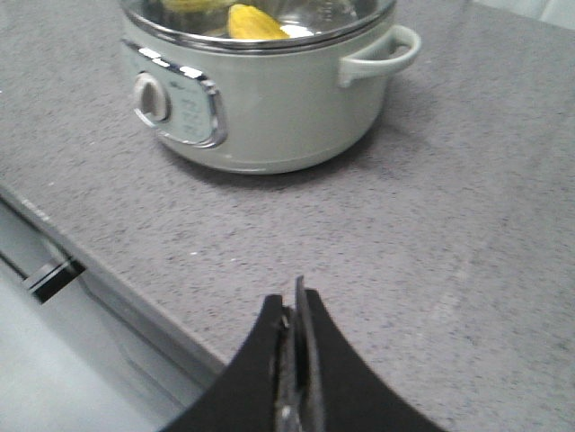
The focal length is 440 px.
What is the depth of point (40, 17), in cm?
63.4
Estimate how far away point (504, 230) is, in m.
0.376
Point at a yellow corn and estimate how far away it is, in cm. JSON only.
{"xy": [248, 22], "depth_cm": 43.4}
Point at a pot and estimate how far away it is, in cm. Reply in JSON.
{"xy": [250, 107], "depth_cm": 33.8}
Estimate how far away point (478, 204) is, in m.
0.396
